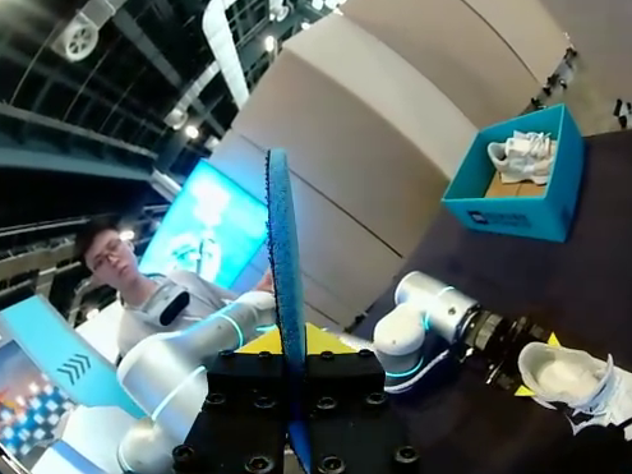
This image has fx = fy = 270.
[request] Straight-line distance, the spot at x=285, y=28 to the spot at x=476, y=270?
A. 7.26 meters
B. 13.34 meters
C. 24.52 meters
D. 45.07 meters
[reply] A
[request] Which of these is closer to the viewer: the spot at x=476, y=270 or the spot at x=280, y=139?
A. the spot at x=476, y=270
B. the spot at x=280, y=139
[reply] A
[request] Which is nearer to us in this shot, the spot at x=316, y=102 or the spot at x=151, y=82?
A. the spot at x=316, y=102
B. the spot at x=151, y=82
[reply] A
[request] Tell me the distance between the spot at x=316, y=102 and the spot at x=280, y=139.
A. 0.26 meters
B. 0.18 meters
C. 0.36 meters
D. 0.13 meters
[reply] C
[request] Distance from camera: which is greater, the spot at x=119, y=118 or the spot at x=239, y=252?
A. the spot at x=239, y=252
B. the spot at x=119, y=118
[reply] B
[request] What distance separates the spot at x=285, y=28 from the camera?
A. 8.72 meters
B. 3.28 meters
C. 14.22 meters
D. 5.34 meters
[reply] D
